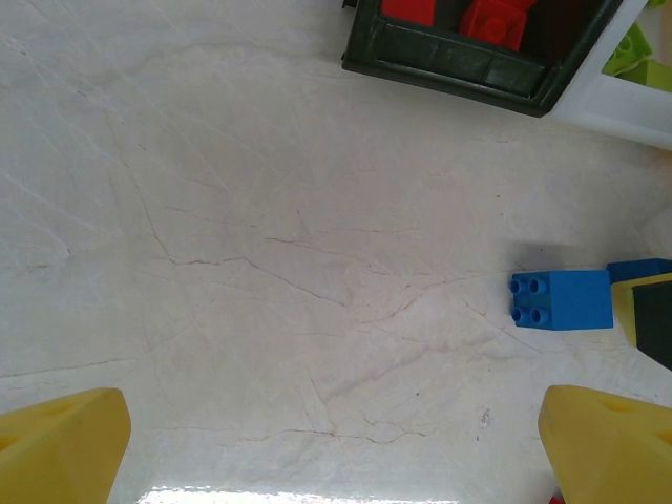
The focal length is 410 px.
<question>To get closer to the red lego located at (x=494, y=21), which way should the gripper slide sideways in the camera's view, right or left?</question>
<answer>right</answer>
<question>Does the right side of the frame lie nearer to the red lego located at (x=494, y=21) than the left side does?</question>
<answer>yes</answer>
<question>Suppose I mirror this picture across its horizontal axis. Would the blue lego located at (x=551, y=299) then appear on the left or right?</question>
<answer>right</answer>
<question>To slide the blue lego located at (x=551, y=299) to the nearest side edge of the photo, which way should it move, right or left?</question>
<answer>right</answer>
